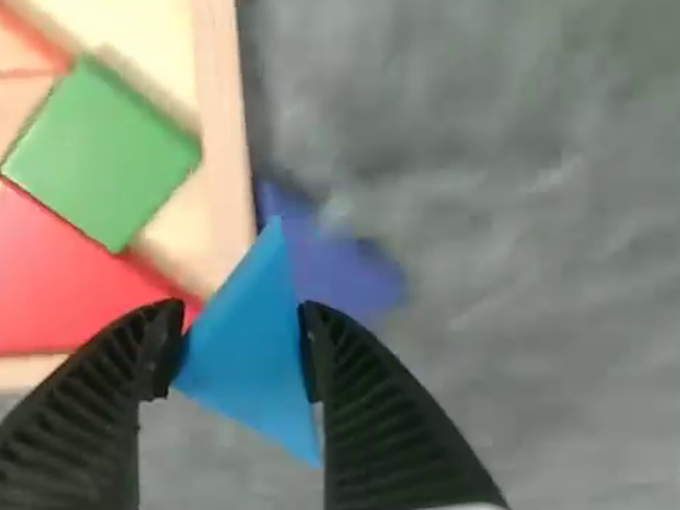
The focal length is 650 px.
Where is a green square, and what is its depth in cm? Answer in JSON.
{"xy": [100, 155], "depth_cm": 16.9}
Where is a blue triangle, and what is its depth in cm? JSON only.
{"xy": [254, 331], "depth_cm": 12.1}
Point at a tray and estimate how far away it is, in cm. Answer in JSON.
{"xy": [215, 42], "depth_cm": 16.0}
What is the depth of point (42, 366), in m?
0.19
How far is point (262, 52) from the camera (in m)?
0.17
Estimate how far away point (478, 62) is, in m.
0.17
